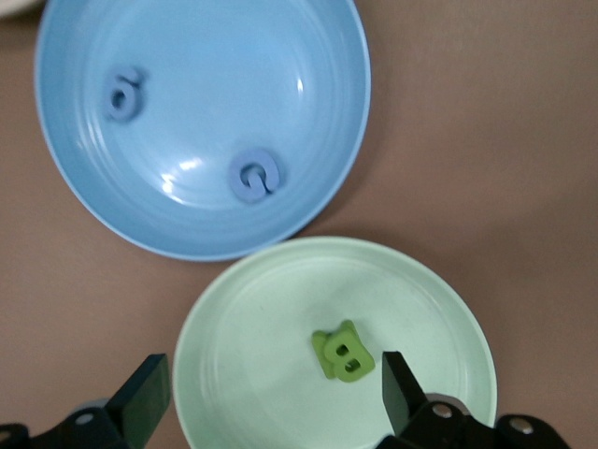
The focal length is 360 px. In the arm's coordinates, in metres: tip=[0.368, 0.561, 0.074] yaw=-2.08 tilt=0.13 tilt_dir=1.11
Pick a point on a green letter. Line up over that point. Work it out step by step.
Green letter: pixel (343, 352)
Spot straight below the gripper: (298, 302)
Gap right in the image ≈ 0.029 m
Gap up in the image ≈ -0.027 m
Image right, in the arm's axes = (cos(yaw), sin(yaw)) = (cos(-2.08), sin(-2.08)) = (-0.487, -0.873)
Image up, in the arm's axes = (-sin(yaw), cos(yaw)) = (0.873, -0.487)
Move = gap right × image right + gap up × image up = 0.029 × (-0.487, -0.873) + (-0.027) × (0.873, -0.487) = (-0.038, -0.012) m
New position = tip + move = (0.368, 0.561) + (-0.038, -0.012) = (0.330, 0.549) m
Length of the move = √((-0.038)² + (-0.012)²) = 0.040 m
Lined up to begin with (within 0.02 m)? 0.040 ≥ 0.02, so no
